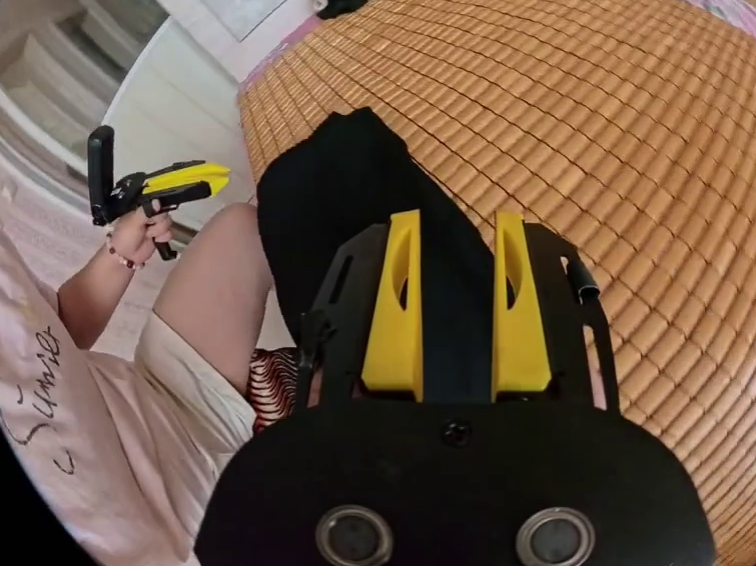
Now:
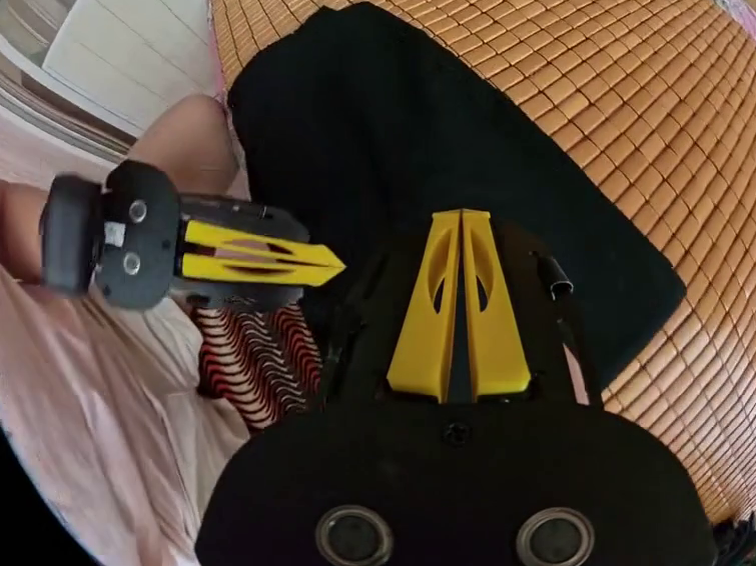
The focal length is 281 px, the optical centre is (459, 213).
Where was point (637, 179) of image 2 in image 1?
[643, 243]
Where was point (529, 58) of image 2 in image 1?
[519, 140]
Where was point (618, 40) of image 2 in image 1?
[610, 95]
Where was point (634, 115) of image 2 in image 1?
[635, 174]
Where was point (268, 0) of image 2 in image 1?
[287, 108]
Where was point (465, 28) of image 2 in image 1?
[456, 121]
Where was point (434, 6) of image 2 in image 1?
[427, 102]
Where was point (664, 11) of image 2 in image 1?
[656, 44]
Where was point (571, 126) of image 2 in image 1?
[567, 204]
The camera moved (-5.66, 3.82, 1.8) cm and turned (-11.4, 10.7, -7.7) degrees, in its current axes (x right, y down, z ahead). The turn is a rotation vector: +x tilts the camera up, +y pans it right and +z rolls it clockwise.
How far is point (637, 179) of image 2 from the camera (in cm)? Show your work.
Match in image 1: (643, 243)
Lens distortion: too large to triangulate
Estimated depth ≈ 27.3 cm
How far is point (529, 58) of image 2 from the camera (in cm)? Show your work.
Match in image 1: (519, 140)
Lens distortion: too large to triangulate
Estimated depth ≈ 31.1 cm
